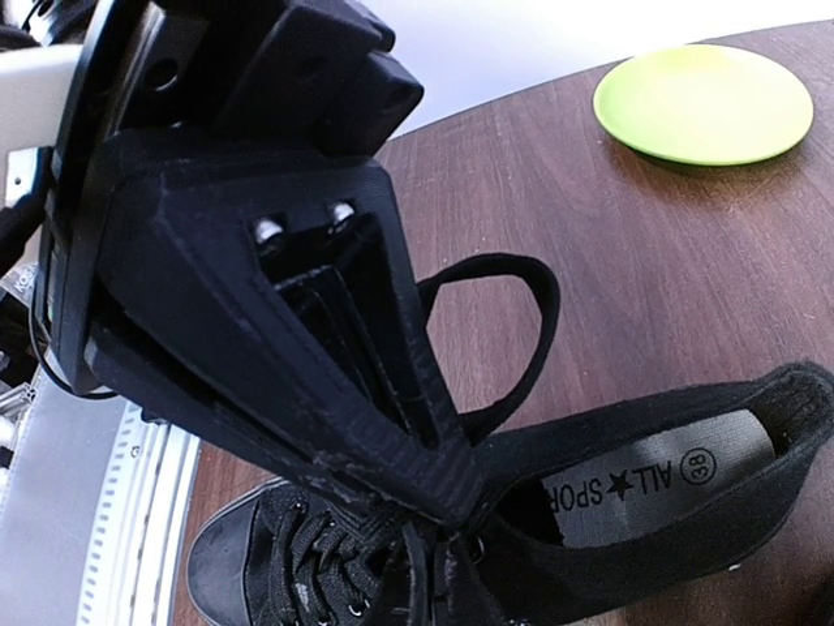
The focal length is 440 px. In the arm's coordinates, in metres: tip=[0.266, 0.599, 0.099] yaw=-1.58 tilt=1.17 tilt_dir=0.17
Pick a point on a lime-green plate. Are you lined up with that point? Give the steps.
Lime-green plate: at (701, 104)
Where the gripper would land if lowered vertically: (430, 547)
Offset right in the picture ≈ 0.180 m
Offset up in the picture ≈ 0.239 m
Picture right, in the arm's axes = (cos(yaw), sin(yaw)) = (cos(-1.58), sin(-1.58)) = (-0.009, -1.000)
Picture up, in the arm's axes = (-sin(yaw), cos(yaw)) = (1.000, -0.009)
Move = offset right × picture right + offset up × picture up = 0.180 × (-0.009, -1.000) + 0.239 × (1.000, -0.009) = (0.237, -0.182) m
Target = tip + move = (0.266, 0.599) + (0.237, -0.182) = (0.503, 0.417) m
Distance to move = √(0.237² + (-0.182)²) = 0.299 m
Lined up (within 0.02 m)? 0.299 ≥ 0.02, so no
